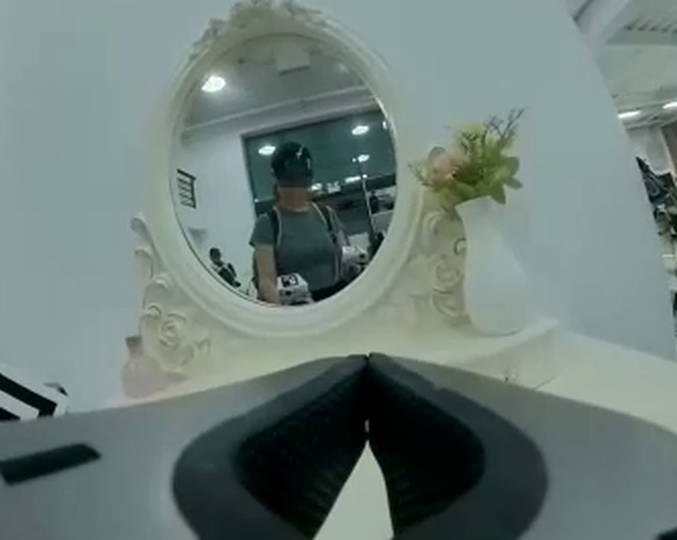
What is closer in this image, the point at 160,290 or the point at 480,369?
the point at 480,369

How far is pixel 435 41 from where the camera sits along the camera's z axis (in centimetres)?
51.0

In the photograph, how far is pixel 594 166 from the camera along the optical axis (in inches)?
20.25

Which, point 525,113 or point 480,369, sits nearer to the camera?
point 480,369

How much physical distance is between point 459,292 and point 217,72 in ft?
2.178

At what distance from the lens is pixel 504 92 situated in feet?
1.678

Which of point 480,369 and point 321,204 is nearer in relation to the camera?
point 480,369

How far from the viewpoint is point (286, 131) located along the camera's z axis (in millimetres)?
563

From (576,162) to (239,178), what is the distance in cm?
70.6

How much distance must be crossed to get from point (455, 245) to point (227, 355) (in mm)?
451

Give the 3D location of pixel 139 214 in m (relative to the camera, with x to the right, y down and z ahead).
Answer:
(-0.386, -0.092, 0.541)

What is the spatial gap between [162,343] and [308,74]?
598mm

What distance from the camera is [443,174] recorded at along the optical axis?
0.406 m

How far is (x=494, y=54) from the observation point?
50.8 cm

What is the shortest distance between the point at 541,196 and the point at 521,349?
32.5cm

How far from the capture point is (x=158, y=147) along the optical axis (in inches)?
21.43

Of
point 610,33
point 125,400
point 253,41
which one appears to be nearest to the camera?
point 125,400

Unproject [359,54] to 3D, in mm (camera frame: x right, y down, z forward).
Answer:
(35, -413, 497)

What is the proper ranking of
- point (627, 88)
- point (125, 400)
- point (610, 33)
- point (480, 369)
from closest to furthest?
point (480, 369) < point (125, 400) < point (610, 33) < point (627, 88)

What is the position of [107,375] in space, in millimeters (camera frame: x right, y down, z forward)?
(-511, 253, 610)

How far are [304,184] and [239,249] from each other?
174 millimetres

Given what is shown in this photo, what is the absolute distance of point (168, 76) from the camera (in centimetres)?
54.7

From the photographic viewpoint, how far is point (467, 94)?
51.4cm
